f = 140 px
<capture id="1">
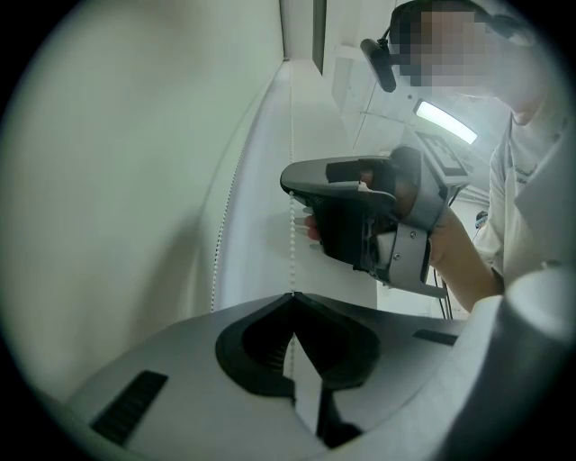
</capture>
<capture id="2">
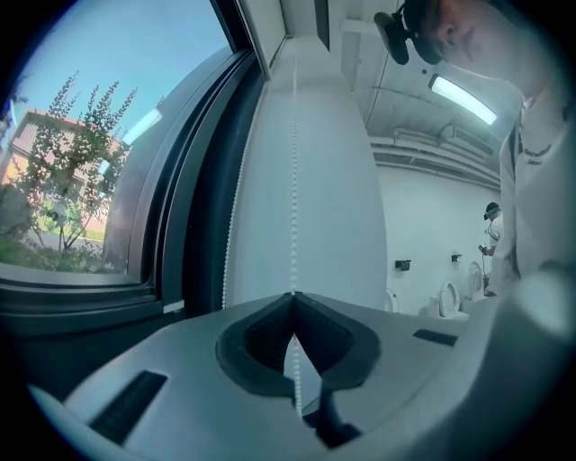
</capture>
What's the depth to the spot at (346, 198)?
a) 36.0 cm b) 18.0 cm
b
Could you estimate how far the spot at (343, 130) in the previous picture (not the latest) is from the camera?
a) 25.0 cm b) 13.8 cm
a
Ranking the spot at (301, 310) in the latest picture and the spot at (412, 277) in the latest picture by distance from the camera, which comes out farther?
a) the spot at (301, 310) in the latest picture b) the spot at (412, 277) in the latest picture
b
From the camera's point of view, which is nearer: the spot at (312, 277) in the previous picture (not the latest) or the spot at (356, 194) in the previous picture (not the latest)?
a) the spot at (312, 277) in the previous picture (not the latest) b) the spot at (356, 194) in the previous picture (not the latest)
b
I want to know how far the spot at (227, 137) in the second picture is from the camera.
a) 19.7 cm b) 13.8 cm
a
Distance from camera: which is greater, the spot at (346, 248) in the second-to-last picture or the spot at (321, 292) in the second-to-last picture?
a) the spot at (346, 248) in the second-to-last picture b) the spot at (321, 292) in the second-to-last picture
b
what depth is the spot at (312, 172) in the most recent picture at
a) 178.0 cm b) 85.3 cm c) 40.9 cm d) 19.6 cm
d
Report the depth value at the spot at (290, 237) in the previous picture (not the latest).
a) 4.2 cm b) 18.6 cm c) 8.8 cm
b
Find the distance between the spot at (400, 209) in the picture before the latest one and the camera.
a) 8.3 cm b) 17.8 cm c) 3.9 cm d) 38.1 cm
a
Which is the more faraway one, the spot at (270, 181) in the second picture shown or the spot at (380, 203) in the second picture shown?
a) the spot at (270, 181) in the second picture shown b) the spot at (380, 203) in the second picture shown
a
